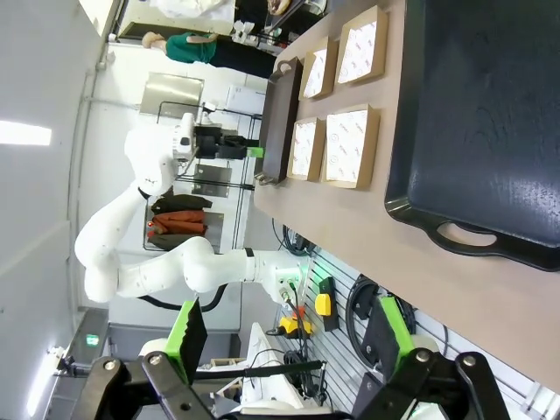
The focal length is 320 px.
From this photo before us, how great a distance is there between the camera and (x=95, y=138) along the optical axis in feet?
11.804

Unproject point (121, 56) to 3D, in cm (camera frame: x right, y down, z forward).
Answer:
(-213.5, -214.8, 350.8)

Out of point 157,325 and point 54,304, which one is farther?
point 157,325

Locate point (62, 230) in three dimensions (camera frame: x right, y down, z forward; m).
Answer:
(-2.619, 0.167, 3.193)

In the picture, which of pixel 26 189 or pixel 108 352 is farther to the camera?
pixel 108 352

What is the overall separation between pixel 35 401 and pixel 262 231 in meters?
3.278

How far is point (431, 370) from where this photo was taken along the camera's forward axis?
8.6cm

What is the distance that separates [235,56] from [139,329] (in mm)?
3951

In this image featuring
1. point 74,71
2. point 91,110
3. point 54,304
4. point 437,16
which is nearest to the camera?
point 437,16

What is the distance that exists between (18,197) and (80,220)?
5.601 ft

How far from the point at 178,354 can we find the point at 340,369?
80.1 cm

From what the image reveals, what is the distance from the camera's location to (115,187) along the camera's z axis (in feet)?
12.424

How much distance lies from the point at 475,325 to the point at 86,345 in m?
4.554

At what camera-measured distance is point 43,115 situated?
7.402 ft

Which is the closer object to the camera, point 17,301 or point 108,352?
point 17,301

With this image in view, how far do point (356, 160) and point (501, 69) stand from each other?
0.978 feet

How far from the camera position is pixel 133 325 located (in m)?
4.250

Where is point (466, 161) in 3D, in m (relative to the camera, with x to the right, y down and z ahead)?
(0.221, -0.065, 0.328)

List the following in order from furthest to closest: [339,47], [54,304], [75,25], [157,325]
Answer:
[157,325], [54,304], [75,25], [339,47]

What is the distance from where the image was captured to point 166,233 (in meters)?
3.945

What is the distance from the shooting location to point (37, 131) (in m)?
2.202

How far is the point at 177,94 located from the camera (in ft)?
12.703

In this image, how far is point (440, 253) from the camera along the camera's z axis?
14.41 inches
